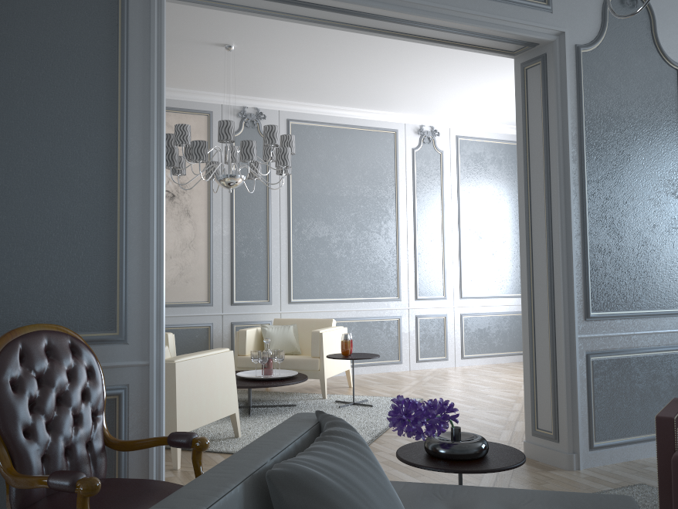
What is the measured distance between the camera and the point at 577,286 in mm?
3529

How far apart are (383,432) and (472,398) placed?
1.44 m

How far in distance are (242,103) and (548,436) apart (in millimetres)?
4351

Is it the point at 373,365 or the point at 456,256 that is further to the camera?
the point at 456,256

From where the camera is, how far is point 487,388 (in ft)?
19.9

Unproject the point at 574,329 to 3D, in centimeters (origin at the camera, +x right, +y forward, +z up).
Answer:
(119, 350, -38)

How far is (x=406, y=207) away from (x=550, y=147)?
383 centimetres

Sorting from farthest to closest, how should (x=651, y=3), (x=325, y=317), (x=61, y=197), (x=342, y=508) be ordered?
(x=325, y=317) > (x=651, y=3) > (x=61, y=197) > (x=342, y=508)

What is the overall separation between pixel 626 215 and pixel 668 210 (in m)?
0.33

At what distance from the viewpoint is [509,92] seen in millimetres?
6562

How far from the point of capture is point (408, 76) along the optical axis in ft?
19.6

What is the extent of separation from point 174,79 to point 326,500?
18.0ft

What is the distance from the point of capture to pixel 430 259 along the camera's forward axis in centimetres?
750

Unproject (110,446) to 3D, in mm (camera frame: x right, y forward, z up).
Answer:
(-771, 2312, -646)

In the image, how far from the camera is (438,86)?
631cm

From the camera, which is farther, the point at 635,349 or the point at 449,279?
the point at 449,279

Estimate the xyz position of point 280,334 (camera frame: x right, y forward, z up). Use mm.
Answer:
(-515, 6043, -700)

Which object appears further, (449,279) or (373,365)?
(449,279)

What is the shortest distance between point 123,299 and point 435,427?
122cm

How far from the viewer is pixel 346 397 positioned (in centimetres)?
560

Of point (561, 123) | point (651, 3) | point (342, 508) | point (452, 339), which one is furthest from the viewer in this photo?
point (452, 339)

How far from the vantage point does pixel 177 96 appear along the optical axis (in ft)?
20.7

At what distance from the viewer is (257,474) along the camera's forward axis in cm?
104
